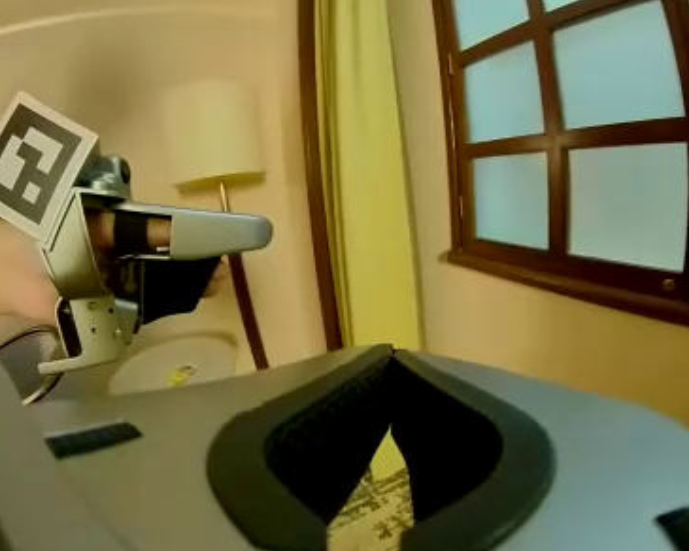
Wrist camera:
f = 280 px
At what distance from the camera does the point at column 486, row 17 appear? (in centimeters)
About 44.9 cm
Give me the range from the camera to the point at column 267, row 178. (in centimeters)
About 140.0 cm
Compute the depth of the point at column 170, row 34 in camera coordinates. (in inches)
About 39.6 in
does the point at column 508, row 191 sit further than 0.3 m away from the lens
Yep
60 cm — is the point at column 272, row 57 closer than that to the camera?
Nope
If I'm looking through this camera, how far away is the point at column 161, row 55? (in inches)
About 40.5 in
